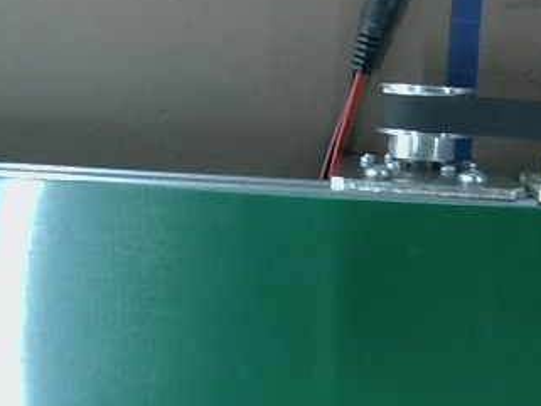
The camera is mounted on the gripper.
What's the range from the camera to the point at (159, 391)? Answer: 21.0 cm
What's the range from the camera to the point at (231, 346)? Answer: 20.6 cm
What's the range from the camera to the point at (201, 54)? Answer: 26.2 cm
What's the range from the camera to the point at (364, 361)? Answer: 20.3 cm
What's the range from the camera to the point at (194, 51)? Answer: 26.2 cm
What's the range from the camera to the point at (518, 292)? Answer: 19.6 cm
